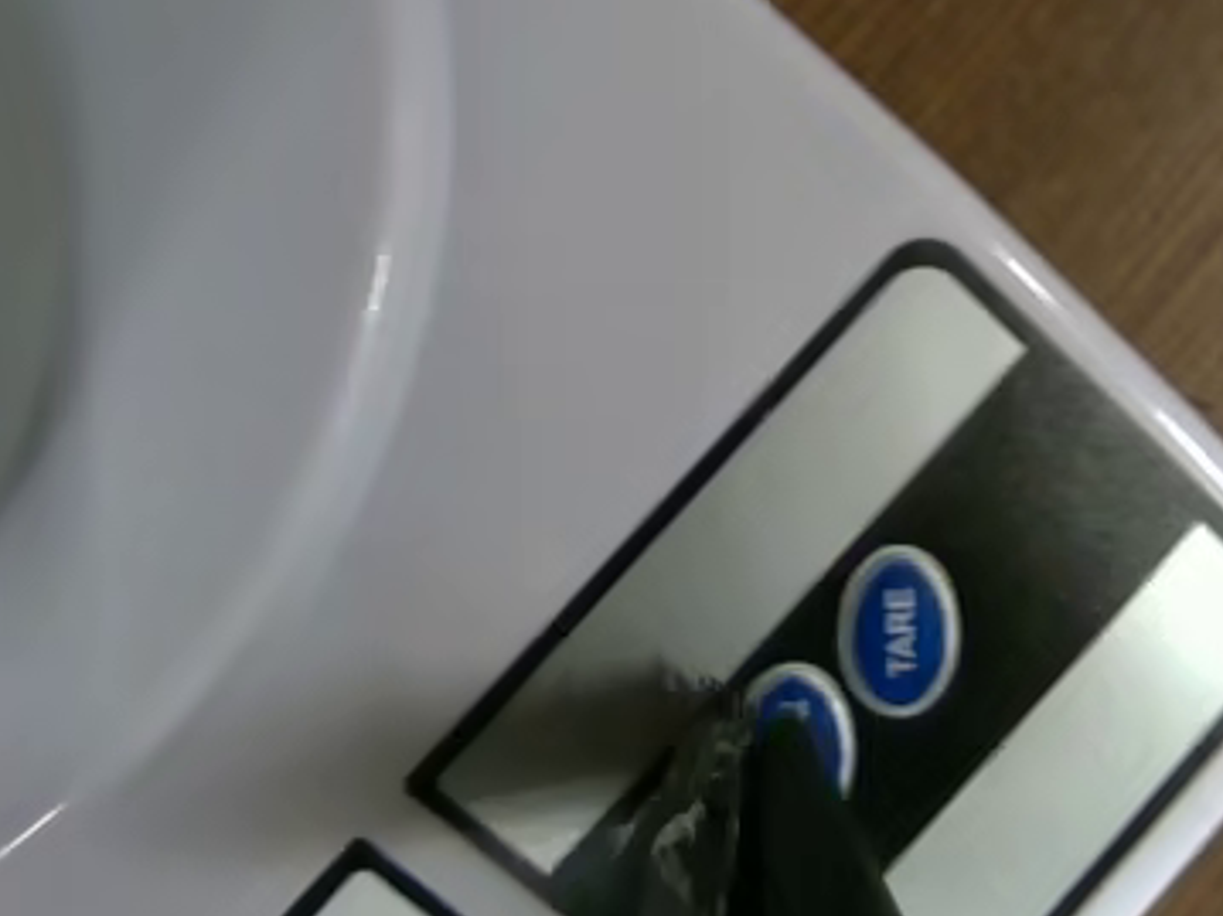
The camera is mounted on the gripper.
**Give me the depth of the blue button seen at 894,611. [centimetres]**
Its depth is about 10.3 cm.

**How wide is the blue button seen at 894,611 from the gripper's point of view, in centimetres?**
Just about 1.1 cm.

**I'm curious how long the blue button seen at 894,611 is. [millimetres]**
It measures roughly 16 mm.

